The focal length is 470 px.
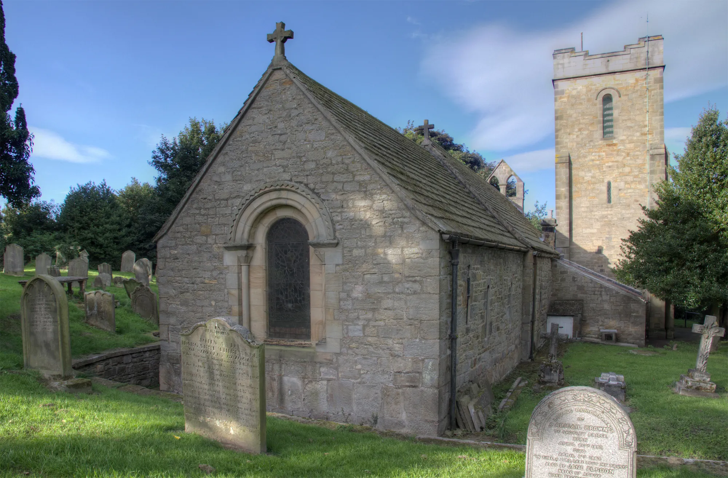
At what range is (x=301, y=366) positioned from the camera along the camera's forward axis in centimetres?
848

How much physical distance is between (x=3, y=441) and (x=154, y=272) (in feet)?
109

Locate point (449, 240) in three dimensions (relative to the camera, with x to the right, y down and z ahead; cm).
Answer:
(141, 2, 770)

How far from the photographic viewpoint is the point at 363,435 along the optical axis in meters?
7.04

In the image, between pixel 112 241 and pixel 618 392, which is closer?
pixel 618 392

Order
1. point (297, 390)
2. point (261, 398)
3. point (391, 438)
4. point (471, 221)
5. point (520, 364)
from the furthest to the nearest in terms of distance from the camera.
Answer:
point (520, 364) > point (471, 221) > point (297, 390) > point (391, 438) > point (261, 398)

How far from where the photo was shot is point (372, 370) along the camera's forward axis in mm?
7945

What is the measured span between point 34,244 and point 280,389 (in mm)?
32501

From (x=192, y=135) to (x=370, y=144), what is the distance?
2849 centimetres

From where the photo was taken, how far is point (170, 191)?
106 feet

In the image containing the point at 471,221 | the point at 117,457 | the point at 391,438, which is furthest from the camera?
the point at 471,221

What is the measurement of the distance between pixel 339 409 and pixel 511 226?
27.7 ft

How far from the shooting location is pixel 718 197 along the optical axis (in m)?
17.7

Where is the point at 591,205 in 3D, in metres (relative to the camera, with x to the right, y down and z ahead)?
(12.79, -1.90, 26.38)

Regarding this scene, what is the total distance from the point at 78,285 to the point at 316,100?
16698mm

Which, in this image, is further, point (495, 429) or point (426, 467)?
point (495, 429)

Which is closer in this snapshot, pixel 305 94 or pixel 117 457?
pixel 117 457

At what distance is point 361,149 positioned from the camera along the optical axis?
8188 millimetres

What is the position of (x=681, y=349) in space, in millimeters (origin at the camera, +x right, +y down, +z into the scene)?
(12002, 4187, 17734)

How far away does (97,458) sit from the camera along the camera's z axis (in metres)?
4.63

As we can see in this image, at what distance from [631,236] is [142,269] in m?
21.9

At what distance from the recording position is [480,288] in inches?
388

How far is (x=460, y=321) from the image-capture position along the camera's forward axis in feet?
28.2
